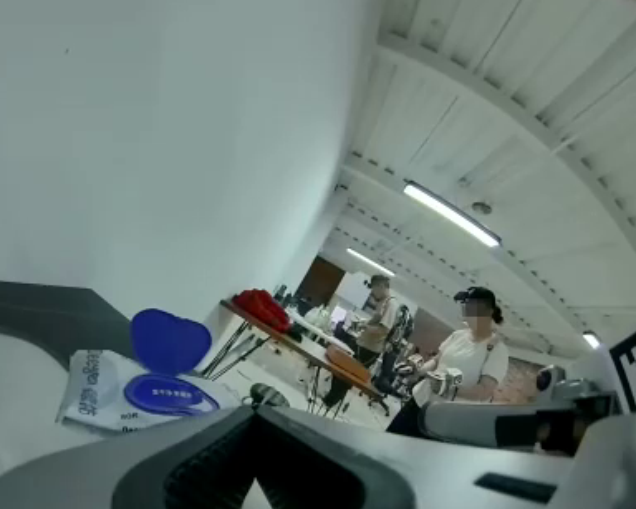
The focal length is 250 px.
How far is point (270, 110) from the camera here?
766 millimetres

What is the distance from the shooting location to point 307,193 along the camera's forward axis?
201.2cm

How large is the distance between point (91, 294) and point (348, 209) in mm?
4241

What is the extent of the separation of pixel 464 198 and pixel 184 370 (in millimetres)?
3400

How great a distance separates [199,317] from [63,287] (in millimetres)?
813

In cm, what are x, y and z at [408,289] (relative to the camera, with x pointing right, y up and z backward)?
(165.8, -60.4, -463.0)

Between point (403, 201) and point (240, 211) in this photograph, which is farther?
point (403, 201)

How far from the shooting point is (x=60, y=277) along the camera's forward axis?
0.268 meters

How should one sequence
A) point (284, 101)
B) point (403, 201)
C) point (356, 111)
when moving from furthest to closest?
point (403, 201)
point (356, 111)
point (284, 101)

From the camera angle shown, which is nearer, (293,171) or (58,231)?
(58,231)

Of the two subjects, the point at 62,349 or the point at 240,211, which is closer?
the point at 62,349

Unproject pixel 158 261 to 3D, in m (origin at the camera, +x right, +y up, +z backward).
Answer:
(-0.401, -0.008, -0.548)

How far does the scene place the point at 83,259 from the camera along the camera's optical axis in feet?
1.015

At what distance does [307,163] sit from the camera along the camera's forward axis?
1575mm

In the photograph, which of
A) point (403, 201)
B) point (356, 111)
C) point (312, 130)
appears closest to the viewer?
point (312, 130)

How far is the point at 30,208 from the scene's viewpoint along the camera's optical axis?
0.616 feet

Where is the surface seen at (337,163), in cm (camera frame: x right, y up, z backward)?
(23.5, 102.0, -284.2)

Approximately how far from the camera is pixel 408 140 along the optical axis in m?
2.631

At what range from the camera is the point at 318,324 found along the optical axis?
3157 mm

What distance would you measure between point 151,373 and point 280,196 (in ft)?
4.100

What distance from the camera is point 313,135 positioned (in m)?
1.399

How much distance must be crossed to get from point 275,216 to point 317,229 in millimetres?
2351

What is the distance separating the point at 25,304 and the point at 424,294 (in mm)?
5056
